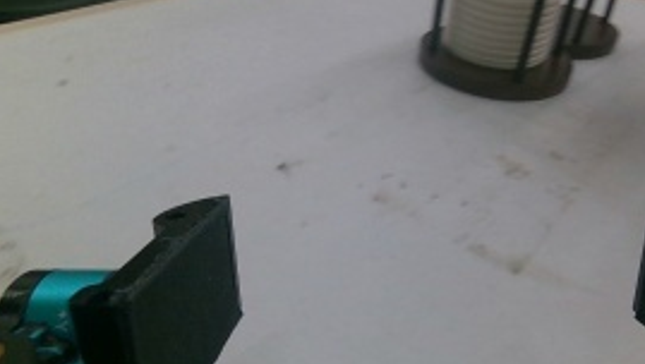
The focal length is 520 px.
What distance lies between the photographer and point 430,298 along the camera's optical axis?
0.19 m

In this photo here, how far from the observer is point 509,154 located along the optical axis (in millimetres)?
273

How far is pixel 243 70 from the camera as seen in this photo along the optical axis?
0.35 m

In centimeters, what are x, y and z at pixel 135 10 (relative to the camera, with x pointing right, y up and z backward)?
(-14.1, 13.0, -43.1)

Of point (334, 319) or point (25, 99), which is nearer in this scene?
point (334, 319)

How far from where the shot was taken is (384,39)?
401 millimetres

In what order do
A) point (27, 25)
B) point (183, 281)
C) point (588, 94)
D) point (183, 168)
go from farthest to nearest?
point (27, 25), point (588, 94), point (183, 168), point (183, 281)

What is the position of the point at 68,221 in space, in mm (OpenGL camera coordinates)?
(-102, -17, -226)

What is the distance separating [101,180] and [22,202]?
3.1cm

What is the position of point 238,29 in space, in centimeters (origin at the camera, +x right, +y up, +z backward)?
(-6.0, 11.2, -40.7)

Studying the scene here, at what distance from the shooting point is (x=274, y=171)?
0.844ft

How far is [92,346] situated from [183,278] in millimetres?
16

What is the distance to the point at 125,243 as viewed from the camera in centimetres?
21.6

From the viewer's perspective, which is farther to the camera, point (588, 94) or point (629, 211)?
point (588, 94)

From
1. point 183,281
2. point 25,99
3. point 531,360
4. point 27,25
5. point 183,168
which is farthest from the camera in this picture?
point 27,25

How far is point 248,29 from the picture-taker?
1.338ft

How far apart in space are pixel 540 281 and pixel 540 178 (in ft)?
0.25

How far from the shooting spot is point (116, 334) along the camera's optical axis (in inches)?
2.61

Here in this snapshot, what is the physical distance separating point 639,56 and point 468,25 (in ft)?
0.57

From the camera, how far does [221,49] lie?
375 millimetres

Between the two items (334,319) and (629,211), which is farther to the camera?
(629,211)

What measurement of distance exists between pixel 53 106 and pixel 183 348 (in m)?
0.27
